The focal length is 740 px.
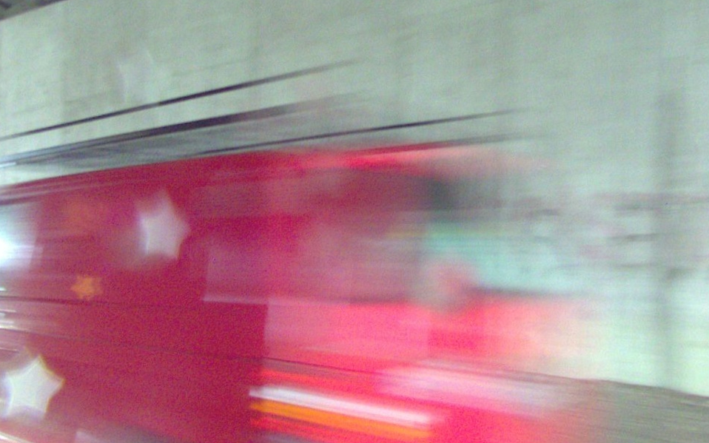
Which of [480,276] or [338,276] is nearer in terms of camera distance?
[480,276]

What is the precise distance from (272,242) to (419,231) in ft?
2.03

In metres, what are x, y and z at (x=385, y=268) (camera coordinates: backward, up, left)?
(-2.38, -0.15, -0.10)

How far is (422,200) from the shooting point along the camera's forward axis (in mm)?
2403

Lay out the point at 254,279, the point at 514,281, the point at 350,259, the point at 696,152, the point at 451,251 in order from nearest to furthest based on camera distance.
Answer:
the point at 514,281
the point at 451,251
the point at 350,259
the point at 254,279
the point at 696,152

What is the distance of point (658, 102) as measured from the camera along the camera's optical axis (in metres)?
6.70

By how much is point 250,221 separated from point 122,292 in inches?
32.1

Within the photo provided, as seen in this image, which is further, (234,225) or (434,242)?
(234,225)

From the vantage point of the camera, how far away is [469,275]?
2.18 metres

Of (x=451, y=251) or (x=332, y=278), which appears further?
(x=332, y=278)

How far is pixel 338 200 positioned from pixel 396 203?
246 millimetres

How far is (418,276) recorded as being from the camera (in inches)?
90.8

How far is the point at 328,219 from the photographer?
2604 mm

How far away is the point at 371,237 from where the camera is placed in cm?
248

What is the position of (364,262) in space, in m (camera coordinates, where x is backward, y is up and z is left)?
(-2.46, -0.13, -0.03)

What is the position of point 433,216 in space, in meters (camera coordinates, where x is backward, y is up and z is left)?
(-2.37, 0.02, -0.25)

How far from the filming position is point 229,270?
9.43 feet

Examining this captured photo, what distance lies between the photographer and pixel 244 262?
2.84 m

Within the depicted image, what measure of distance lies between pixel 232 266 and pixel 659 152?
503 cm

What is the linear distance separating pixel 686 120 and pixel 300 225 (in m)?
5.04

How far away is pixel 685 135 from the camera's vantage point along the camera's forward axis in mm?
6594

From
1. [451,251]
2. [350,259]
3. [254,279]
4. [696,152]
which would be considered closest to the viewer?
[451,251]

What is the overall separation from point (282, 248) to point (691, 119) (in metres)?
5.09
